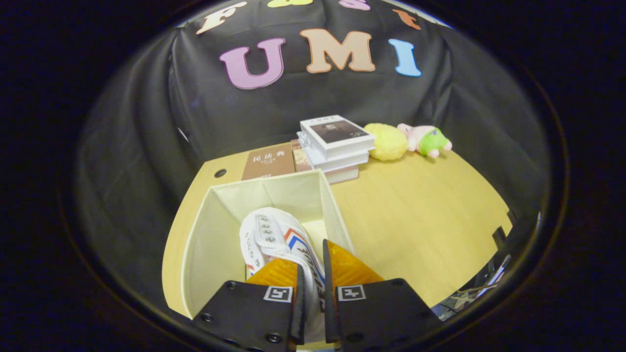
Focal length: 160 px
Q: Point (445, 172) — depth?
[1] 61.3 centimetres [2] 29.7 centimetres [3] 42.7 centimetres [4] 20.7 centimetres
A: 3
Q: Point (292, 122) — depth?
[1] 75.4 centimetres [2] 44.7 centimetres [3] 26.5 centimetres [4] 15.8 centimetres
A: 1
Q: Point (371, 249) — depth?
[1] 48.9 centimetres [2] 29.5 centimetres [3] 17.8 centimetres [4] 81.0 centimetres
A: 2
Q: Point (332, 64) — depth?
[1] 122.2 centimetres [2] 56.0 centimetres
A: 2
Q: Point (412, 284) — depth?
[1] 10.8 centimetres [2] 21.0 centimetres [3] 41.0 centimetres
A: 2
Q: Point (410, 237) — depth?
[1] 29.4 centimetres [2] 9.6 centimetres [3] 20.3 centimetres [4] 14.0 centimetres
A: 1
